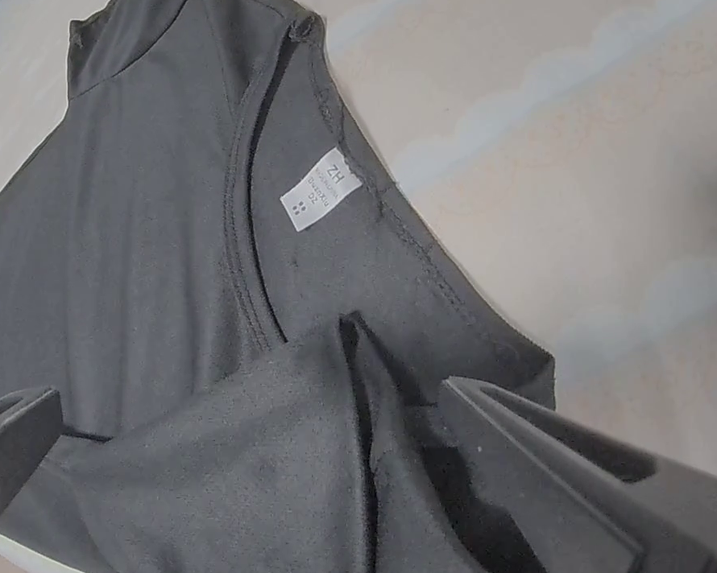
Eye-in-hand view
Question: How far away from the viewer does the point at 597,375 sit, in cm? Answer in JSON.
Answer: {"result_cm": 11.8}

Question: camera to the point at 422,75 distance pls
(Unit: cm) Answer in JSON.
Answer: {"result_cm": 15.1}

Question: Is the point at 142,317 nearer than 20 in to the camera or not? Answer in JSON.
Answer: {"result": true}

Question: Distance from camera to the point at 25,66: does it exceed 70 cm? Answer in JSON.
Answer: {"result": false}

